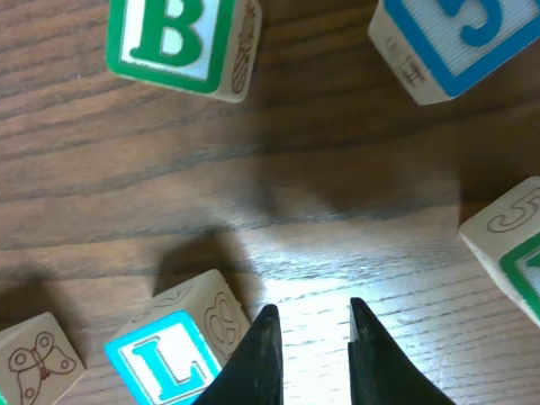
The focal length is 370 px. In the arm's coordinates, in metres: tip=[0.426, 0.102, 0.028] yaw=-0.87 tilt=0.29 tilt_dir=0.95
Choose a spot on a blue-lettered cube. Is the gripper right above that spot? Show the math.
Blue-lettered cube: pixel (170, 349)
Spot straight below the gripper: (311, 284)
Error right in the picture ≈ -0.039 m
Error up in the picture ≈ -0.010 m
Picture right, in the arm's axes = (cos(yaw), sin(yaw)) = (cos(-0.87), sin(-0.87)) = (0.645, -0.764)
Picture up, in the arm's axes = (-sin(yaw), cos(yaw)) = (0.764, 0.645)
Move = error right × picture right + error up × picture up = -0.039 × (0.645, -0.764) + (-0.010) × (0.764, 0.645) = (-0.033, 0.023) m
Target = tip + move = (0.426, 0.102) + (-0.033, 0.023) = (0.393, 0.125) m
Length of the move = √((-0.033)² + 0.023²) = 0.040 m
Lined up (within 0.02 m)? 0.040 ≥ 0.02, so no
